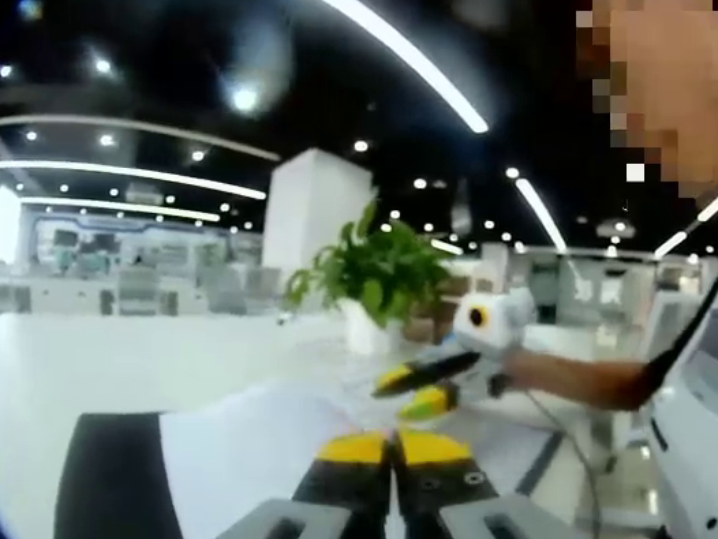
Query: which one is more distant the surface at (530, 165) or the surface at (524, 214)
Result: Looks like the surface at (524, 214).
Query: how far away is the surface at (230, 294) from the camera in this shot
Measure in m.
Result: That's 2.20 meters.
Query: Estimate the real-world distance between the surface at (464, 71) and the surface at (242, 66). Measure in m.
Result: It comes to 2.04 meters.
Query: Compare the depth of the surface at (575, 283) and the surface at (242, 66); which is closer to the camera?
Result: It looks like the surface at (242, 66) is nearer.
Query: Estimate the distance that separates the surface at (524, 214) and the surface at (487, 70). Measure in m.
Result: 3.22 meters
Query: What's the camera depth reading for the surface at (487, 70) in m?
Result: 1.87 meters from the camera.
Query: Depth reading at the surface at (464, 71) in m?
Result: It's 1.97 meters away.
